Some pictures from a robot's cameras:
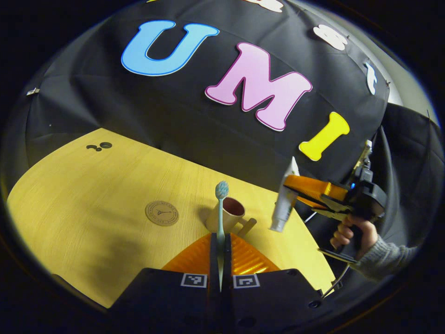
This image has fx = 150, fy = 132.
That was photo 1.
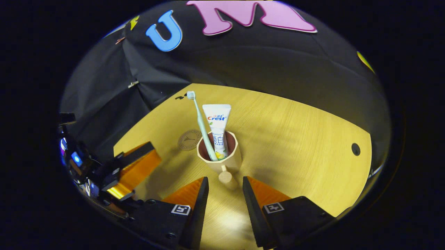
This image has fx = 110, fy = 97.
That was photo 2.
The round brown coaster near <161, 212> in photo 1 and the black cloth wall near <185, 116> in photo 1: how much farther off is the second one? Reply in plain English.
The front-to-back separation from the round brown coaster near <161, 212> in photo 1 back to the black cloth wall near <185, 116> in photo 1 is 17.0 centimetres.
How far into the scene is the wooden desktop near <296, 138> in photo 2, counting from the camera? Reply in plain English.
The range from the camera to the wooden desktop near <296, 138> in photo 2 is 25.2 centimetres.
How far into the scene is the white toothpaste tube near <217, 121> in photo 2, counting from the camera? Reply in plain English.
The distance from the camera to the white toothpaste tube near <217, 121> in photo 2 is 16.2 centimetres.
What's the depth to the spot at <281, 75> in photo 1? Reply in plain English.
From the look of it, the spot at <281, 75> in photo 1 is 43.4 centimetres from the camera.
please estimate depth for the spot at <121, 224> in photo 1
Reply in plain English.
The range from the camera to the spot at <121, 224> in photo 1 is 26.6 centimetres.
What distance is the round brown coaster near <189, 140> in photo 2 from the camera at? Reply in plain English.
Looking through the camera, the round brown coaster near <189, 140> in photo 2 is about 34.1 centimetres away.
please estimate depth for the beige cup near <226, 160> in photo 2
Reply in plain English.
Along the camera's viewing axis, the beige cup near <226, 160> in photo 2 is 16.1 centimetres out.
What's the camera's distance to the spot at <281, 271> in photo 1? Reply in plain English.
From the lens, the spot at <281, 271> in photo 1 is about 6.1 centimetres away.
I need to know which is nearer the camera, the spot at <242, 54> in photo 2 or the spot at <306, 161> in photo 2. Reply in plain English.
For the spot at <242, 54> in photo 2 versus the spot at <306, 161> in photo 2, closer to the camera is the spot at <306, 161> in photo 2.
